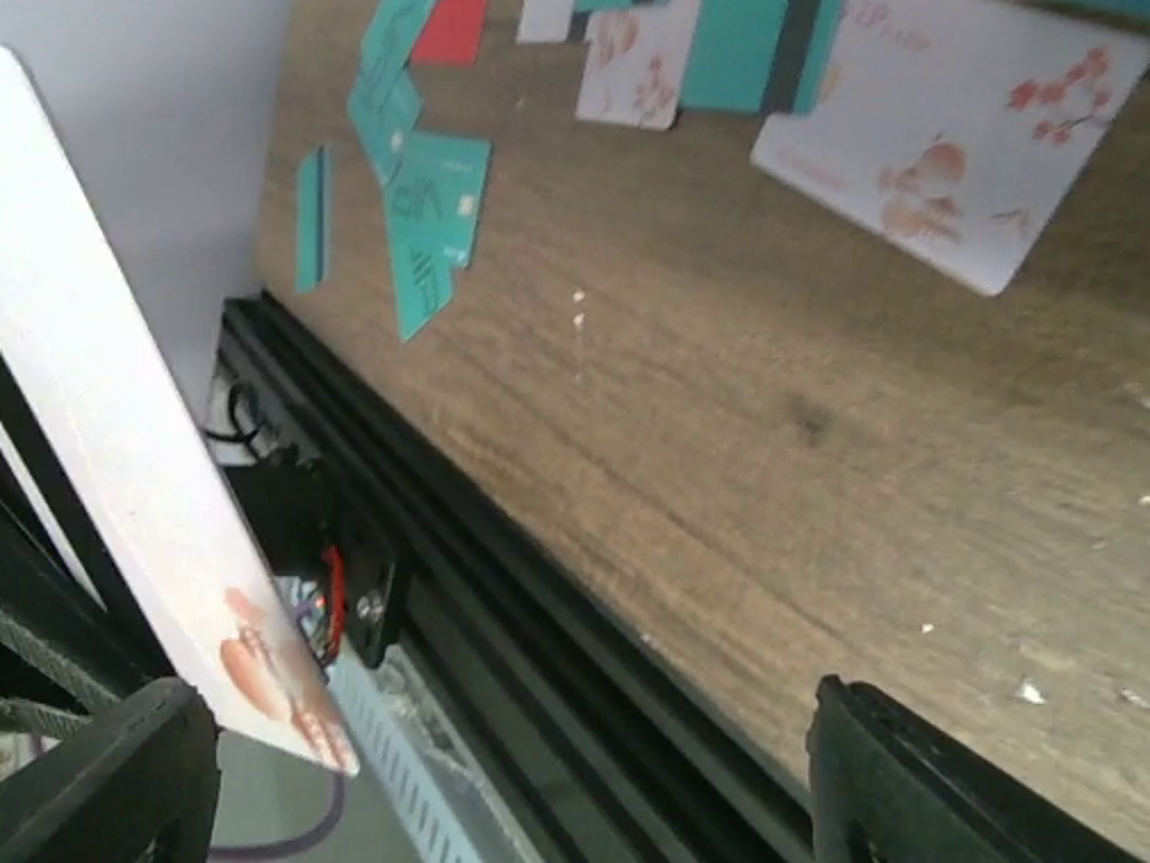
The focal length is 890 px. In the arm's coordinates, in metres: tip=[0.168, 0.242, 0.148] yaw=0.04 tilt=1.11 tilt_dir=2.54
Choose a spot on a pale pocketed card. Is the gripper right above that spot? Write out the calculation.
Pale pocketed card: at (966, 105)
Where the gripper would land: (1131, 648)
Gap right in the image ≈ -0.021 m
Gap up in the image ≈ 0.116 m
Image right, in the arm's axes = (cos(yaw), sin(yaw)) = (cos(0.04), sin(0.04)) = (0.999, 0.040)
Image up, in the arm's axes = (-sin(yaw), cos(yaw)) = (-0.040, 0.999)
Move = gap right × image right + gap up × image up = -0.021 × (0.999, 0.040) + 0.116 × (-0.040, 0.999) = (-0.026, 0.115) m
Goal = tip + move = (0.168, 0.242) + (-0.026, 0.115) = (0.142, 0.357) m
Length of the move = √((-0.026)² + 0.115²) = 0.118 m
Lined up (within 0.02 m)? 0.118 ≥ 0.02, so no
